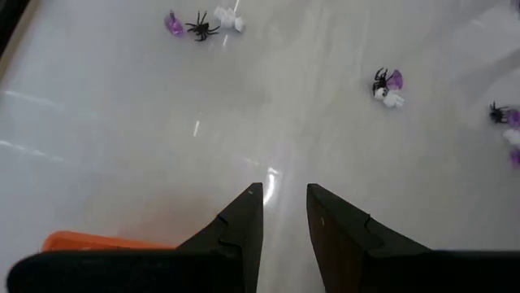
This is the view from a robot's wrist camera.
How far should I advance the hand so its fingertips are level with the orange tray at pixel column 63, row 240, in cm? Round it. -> I'd say 4 cm.
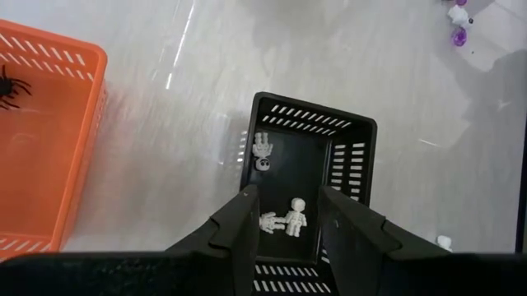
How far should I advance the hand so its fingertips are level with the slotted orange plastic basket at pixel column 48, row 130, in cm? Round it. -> I'd say 10 cm.
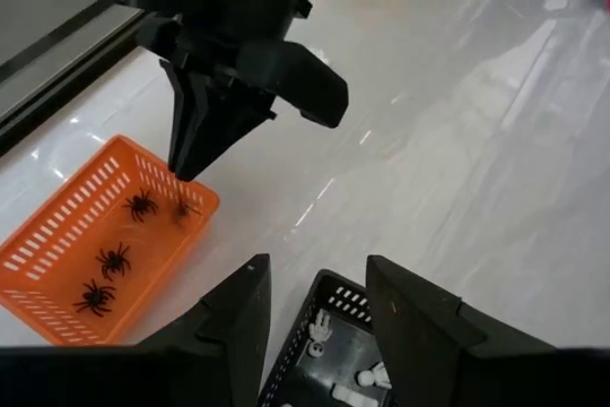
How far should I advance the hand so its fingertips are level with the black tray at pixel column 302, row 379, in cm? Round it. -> I'd say 13 cm.
